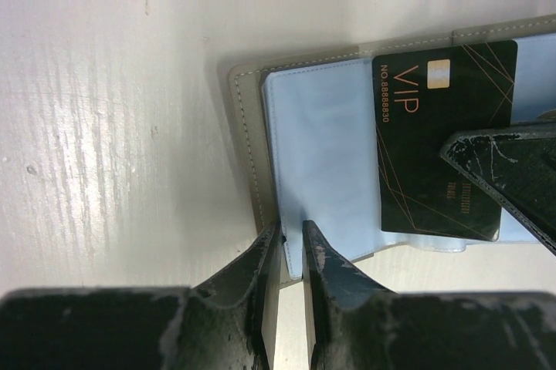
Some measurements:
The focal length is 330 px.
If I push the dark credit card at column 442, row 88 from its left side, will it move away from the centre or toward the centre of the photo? Away from the centre
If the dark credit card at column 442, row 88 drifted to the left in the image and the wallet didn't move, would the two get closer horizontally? Yes
